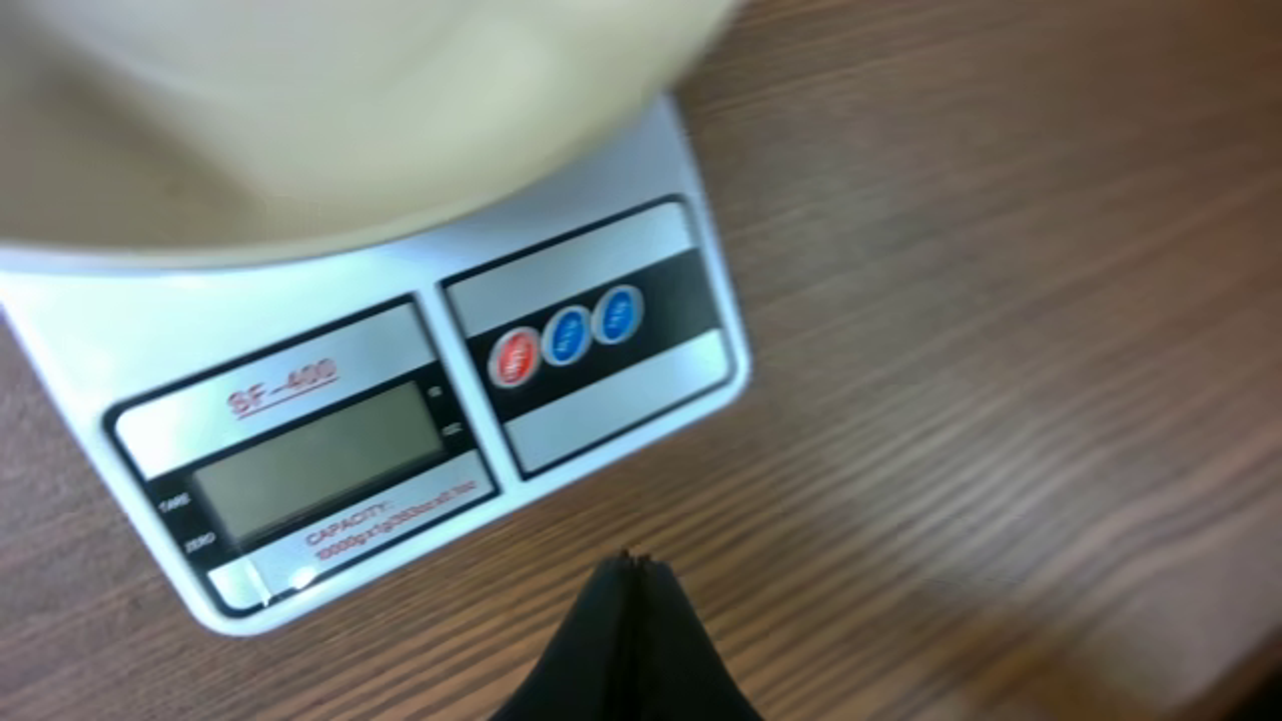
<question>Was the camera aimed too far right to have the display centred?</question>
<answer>Yes.</answer>
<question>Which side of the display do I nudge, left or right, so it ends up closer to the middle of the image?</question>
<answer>Left.</answer>
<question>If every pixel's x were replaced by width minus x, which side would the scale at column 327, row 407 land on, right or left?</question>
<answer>Right.</answer>
